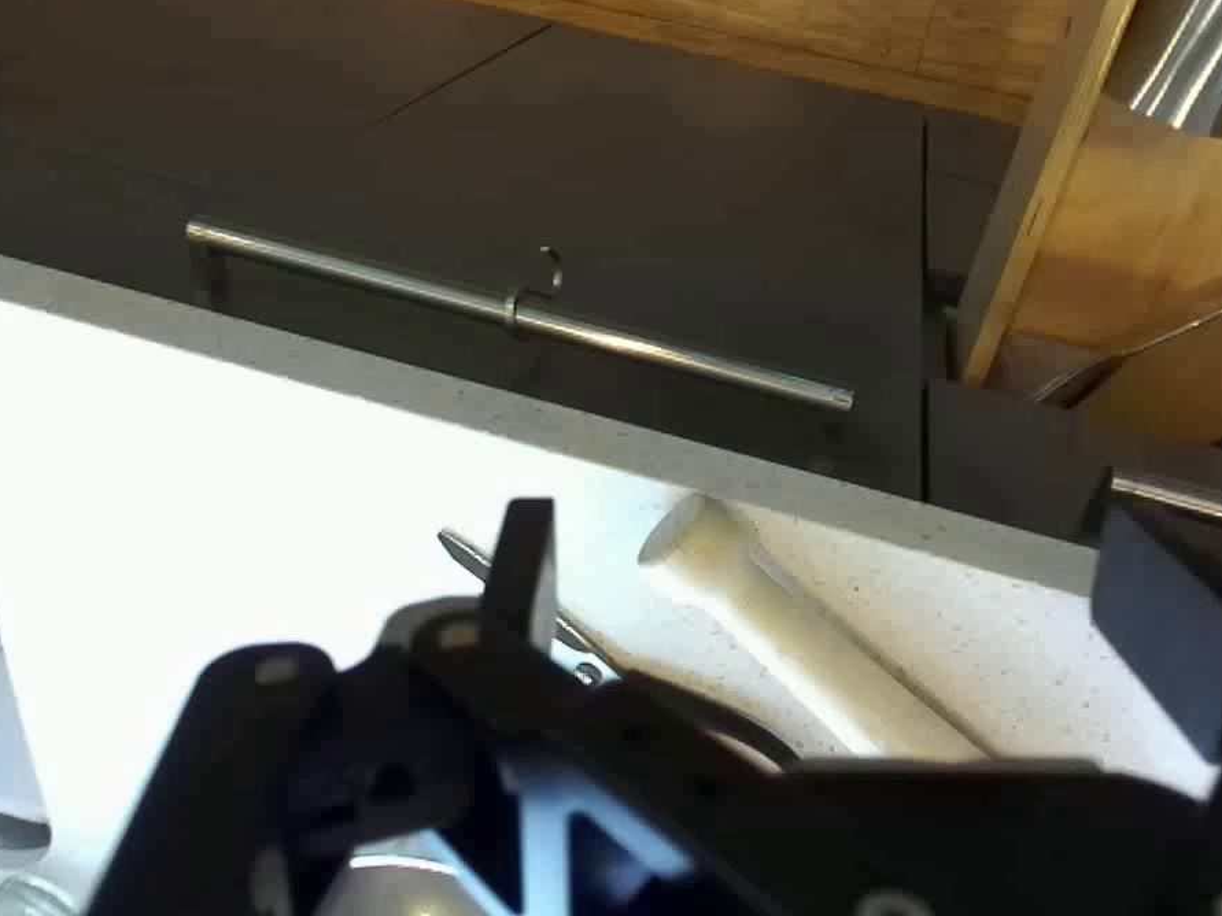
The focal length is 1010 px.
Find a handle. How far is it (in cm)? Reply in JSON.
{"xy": [716, 575], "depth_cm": 38.2}
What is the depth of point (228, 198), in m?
0.584
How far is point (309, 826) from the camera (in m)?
0.100
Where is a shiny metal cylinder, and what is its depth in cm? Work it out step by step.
Location: (514, 310)
Edges: (188, 223), (852, 400)
Size in the image = √((852 − 188)² + (400 − 223)²) = 687 px
True size ≈ 32.2 cm
Depth = focal length × true size ÷ size in the image = 1010 × 32.2 ÷ 687 = 47.3 cm
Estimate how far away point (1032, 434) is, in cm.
52.6
